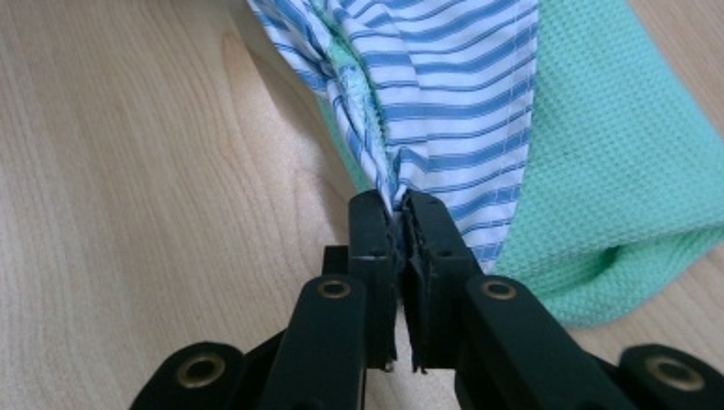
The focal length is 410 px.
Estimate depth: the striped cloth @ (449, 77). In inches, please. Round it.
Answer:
The camera is 5 inches from the striped cloth @ (449, 77).
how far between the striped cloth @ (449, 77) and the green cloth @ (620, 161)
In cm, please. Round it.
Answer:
It comes to 7 centimeters.
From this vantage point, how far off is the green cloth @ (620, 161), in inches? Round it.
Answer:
5 inches or so.
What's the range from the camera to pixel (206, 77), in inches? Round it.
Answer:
Estimated at 5 inches.
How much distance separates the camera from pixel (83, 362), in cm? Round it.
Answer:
I'd say 11 centimeters.
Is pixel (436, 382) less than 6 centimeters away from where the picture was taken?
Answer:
No
